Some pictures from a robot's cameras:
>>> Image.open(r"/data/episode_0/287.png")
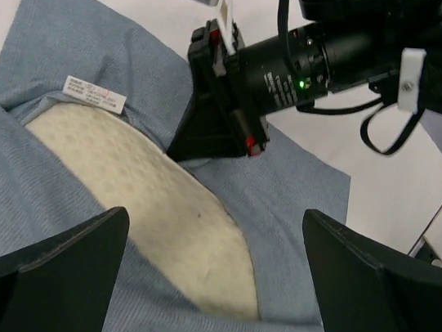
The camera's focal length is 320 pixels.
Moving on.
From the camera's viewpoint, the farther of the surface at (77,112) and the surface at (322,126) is the surface at (322,126).
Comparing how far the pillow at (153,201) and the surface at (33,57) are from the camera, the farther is the surface at (33,57).
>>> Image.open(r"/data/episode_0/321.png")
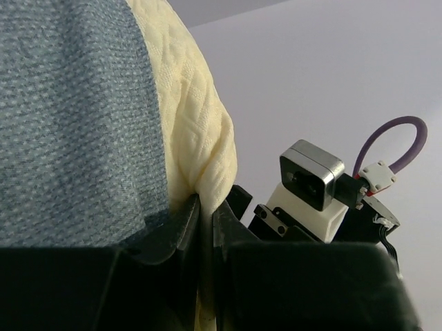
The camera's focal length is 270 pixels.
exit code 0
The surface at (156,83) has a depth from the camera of 12.9 cm.
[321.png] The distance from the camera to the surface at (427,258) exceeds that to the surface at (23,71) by 55.8 cm.
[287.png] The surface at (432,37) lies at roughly 18.0 cm from the camera.
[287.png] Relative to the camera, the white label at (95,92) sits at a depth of 29.9 cm.
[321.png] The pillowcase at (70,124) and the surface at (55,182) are 2.4 cm apart.
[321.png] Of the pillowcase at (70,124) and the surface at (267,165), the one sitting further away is the surface at (267,165).
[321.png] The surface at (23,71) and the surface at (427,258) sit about 85.1 cm from each other.
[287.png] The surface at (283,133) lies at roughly 44.7 cm from the camera.
